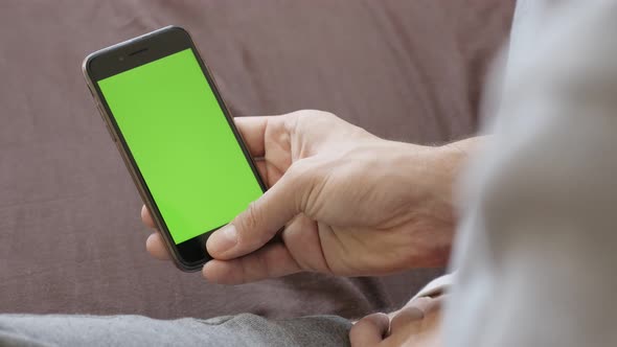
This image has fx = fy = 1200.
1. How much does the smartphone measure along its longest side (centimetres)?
~13.0 cm
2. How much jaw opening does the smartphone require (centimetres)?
~6.4 cm
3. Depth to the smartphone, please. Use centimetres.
~66.9 cm
